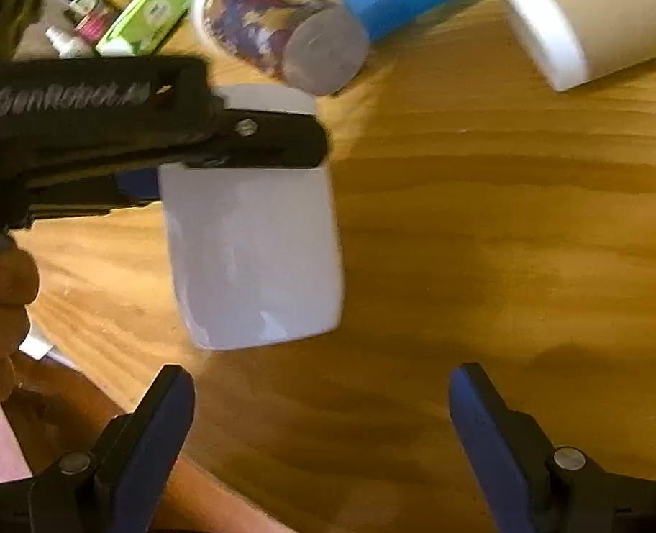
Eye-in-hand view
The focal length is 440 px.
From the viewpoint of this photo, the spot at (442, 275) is 0.162m away.
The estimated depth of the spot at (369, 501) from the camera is 0.137m.
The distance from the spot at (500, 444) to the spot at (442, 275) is 0.088m.
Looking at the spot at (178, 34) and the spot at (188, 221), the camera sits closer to the spot at (188, 221).
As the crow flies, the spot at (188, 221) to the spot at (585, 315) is 0.133m.
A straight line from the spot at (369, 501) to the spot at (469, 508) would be 0.035m long.
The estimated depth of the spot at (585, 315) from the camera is 0.127m.
